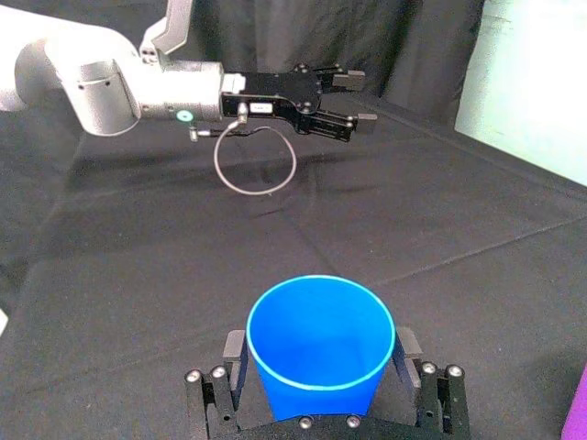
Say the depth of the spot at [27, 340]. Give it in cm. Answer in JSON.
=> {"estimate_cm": 25.6}
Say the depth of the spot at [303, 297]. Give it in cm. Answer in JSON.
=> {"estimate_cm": 18.7}
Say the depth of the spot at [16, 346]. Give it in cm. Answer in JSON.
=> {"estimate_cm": 25.2}
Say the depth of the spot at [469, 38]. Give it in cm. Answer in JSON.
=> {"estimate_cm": 75.0}
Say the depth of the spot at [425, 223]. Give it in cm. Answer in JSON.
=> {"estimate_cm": 37.1}
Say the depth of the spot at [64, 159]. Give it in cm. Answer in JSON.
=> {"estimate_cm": 82.3}
